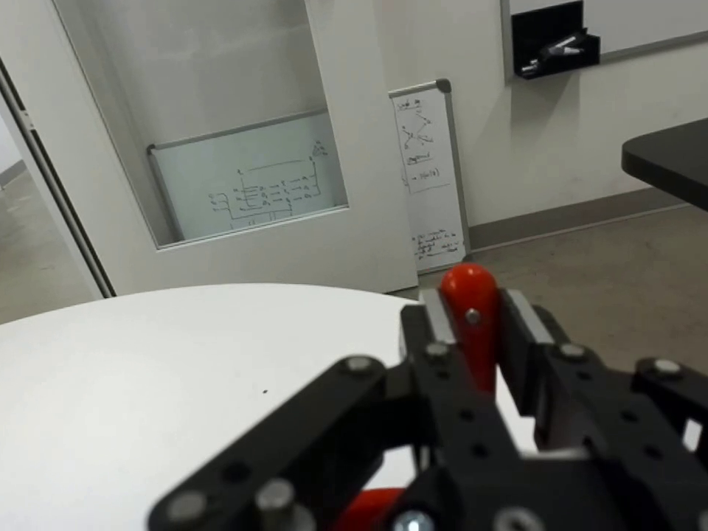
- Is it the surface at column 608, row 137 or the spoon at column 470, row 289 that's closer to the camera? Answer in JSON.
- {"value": "spoon at column 470, row 289"}
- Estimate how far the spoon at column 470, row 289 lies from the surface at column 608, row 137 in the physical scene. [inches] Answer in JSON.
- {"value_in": 73.6}
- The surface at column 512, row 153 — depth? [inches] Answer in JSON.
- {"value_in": 70.5}
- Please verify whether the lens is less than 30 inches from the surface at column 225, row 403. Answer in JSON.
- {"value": true}
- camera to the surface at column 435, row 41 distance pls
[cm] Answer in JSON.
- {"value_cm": 159.7}
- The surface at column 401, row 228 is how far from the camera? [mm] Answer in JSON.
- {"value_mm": 1692}
